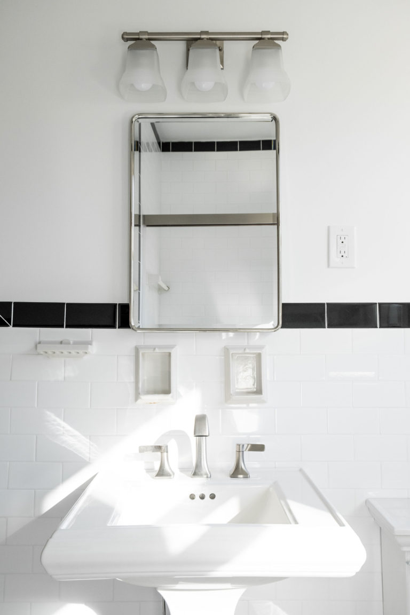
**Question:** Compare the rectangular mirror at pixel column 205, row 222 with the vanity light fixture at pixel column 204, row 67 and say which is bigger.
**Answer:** rectangular mirror

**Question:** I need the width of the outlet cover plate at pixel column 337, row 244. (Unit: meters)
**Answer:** 0.08

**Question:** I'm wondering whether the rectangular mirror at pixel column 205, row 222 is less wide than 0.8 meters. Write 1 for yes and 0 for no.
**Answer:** 1

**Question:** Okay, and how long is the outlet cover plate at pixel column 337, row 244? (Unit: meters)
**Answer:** 0.12

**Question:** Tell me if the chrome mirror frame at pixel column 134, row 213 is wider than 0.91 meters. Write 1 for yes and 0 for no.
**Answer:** 0

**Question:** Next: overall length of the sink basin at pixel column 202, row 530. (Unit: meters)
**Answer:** 0.64

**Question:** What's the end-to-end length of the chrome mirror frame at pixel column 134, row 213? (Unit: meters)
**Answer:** 0.62

